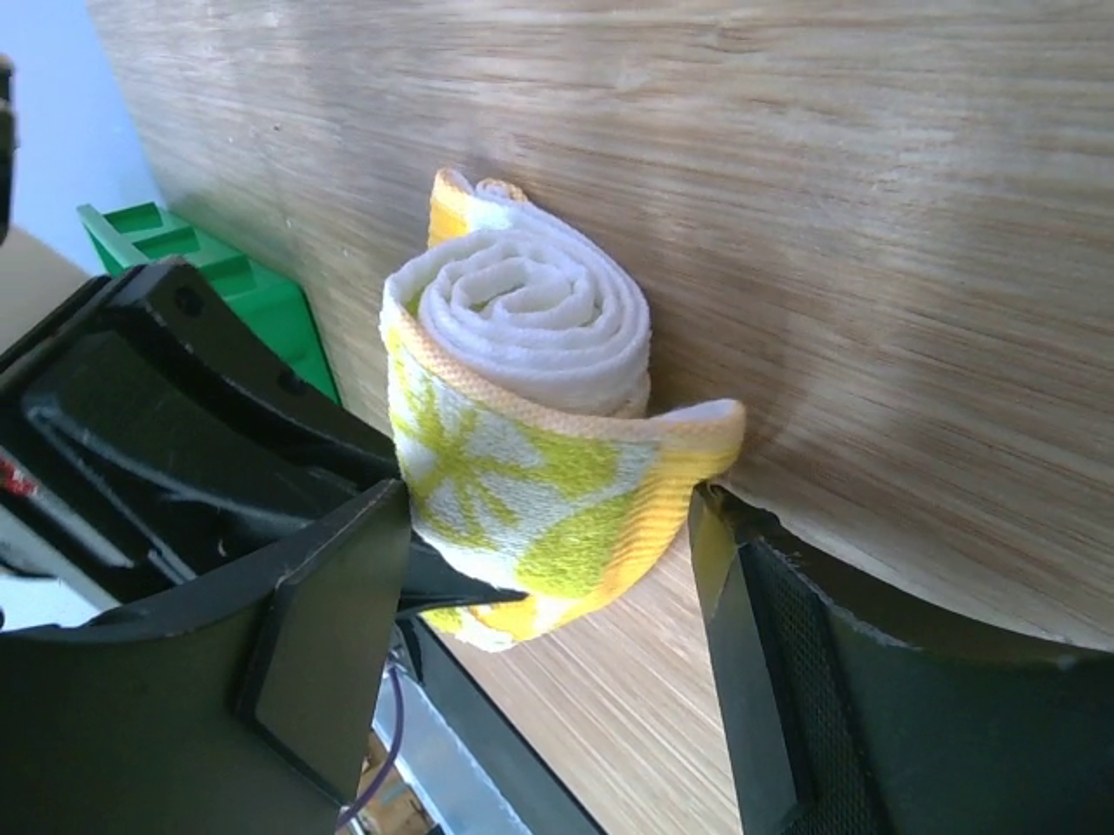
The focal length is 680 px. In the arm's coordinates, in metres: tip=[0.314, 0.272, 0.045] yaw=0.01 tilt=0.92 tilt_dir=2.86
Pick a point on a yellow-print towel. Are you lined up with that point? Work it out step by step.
Yellow-print towel: pixel (550, 491)
Where the gripper would land, going straight down: (653, 441)
Offset right in the image: about 0.011 m (measured in the arm's xy plane; from this camera angle, the point appears left of the landing spot)
Offset up in the image: about 0.015 m (measured in the arm's xy plane; from this camera angle, the point appears below the landing spot)
Image right, in the arm's axes = (cos(yaw), sin(yaw)) = (cos(0.01), sin(0.01)) = (1.000, 0.010)
Image up, in the arm's axes = (-sin(yaw), cos(yaw)) = (-0.010, 1.000)
Move = offset right * image right + offset up * image up = 0.011 * (1.000, 0.010) + 0.015 * (-0.010, 1.000) = (0.011, 0.015) m
Goal = tip + move = (0.314, 0.272) + (0.011, 0.015) = (0.325, 0.287) m
Length of the move = sqrt(0.011^2 + 0.015^2) = 0.019 m
Lined up (within 0.02 m)? 0.019 < 0.02, so yes
